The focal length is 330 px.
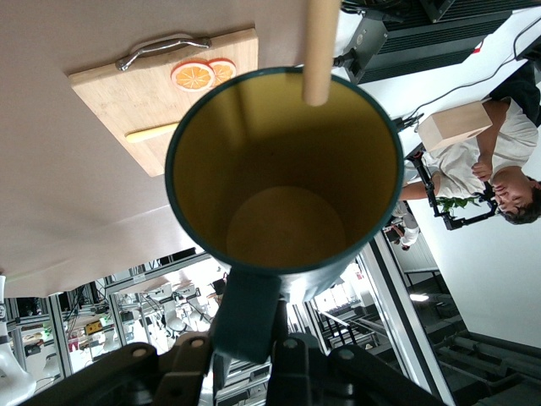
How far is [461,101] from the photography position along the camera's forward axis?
1037 mm

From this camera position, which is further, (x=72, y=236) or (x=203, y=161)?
(x=72, y=236)

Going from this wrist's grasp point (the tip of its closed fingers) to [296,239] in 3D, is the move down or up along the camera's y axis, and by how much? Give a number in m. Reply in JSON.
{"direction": "up", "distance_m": 0.043}

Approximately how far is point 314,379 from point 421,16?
539 mm

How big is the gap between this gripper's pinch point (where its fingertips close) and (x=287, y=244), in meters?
0.05

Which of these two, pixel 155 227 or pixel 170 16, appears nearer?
pixel 170 16

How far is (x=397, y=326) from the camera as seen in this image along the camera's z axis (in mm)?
455

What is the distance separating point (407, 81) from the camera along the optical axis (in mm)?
755

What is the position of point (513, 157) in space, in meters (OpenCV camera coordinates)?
(1.222, -0.248, 1.651)

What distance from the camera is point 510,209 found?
1.67 metres

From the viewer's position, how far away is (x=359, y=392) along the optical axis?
100 mm

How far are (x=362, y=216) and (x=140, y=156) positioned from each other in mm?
542

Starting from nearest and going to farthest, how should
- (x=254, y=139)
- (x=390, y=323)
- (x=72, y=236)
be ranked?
1. (x=254, y=139)
2. (x=390, y=323)
3. (x=72, y=236)

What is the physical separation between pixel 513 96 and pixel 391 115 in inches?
42.03

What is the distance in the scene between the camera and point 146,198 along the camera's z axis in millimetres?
844

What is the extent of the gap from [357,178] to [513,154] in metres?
1.91

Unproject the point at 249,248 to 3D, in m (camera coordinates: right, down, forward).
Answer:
(-0.013, 0.024, 0.186)

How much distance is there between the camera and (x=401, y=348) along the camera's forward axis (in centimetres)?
45.4

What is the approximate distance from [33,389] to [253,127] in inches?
47.55

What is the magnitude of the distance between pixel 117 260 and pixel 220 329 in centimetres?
143.9

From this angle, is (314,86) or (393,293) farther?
(393,293)

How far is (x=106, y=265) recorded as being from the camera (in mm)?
1387

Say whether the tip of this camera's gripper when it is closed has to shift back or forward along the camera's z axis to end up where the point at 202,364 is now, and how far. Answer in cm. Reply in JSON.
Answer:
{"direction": "back", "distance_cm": 6.1}

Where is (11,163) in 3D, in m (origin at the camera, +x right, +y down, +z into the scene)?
(-0.409, -0.067, 0.508)

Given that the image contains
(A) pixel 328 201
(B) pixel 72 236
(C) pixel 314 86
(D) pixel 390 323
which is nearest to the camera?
(C) pixel 314 86

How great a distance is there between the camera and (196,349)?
0.374 ft

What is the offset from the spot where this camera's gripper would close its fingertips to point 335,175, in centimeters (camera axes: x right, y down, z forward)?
(4.2, -7.8, 0.4)
